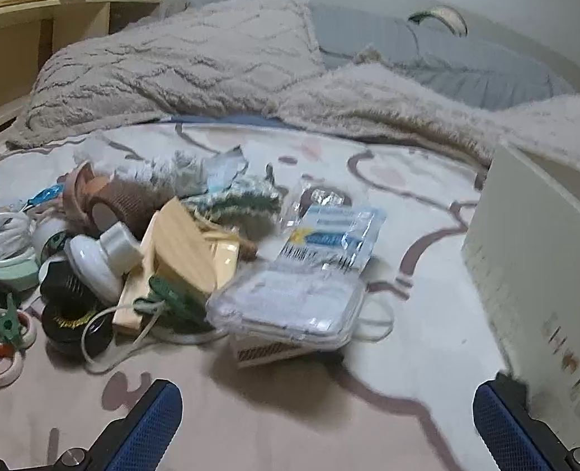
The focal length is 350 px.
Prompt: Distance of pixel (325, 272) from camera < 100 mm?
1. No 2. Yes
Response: 1.

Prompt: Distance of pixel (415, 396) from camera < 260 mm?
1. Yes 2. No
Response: 1.

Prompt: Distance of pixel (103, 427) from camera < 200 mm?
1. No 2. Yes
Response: 2.

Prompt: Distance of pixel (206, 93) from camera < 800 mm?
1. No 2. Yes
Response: 2.

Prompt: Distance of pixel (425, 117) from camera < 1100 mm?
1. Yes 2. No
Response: 1.

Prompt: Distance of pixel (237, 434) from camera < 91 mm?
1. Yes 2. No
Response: 2.

